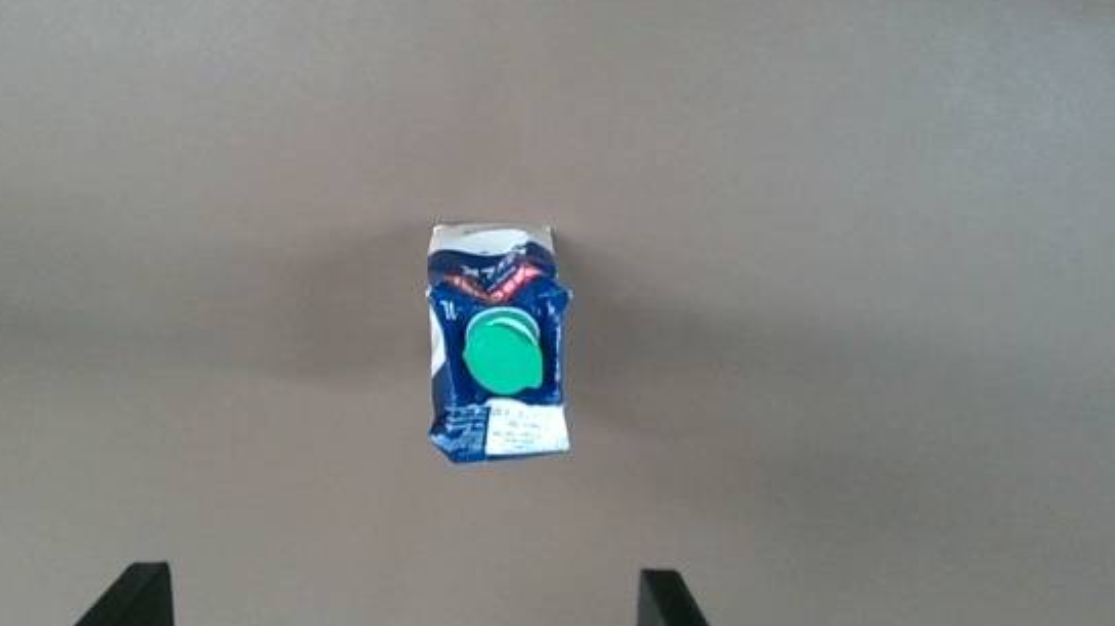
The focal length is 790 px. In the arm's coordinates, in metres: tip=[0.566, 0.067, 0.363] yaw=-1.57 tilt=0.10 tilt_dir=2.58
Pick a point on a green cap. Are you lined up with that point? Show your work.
Green cap: pixel (504, 352)
Where the gripper would land: (456, 360)
Gap right in the picture ≈ 0.020 m
Gap up in the picture ≈ 0.006 m
Picture right, in the arm's axes = (cos(yaw), sin(yaw)) = (cos(-1.57), sin(-1.57)) = (0.001, -1.000)
Picture up, in the arm's axes = (-sin(yaw), cos(yaw)) = (1.000, 0.001)
Move = gap right * picture right + gap up * picture up = 0.020 * (0.001, -1.000) + 0.006 * (1.000, 0.001) = (0.006, -0.020) m
New position = tip + move = (0.566, 0.067) + (0.006, -0.020) = (0.572, 0.047) m
Distance to move = sqrt(0.006^2 + (-0.020)^2) = 0.021 m
Lined up (within 0.02 m)? 0.021 >= 0.02, so no
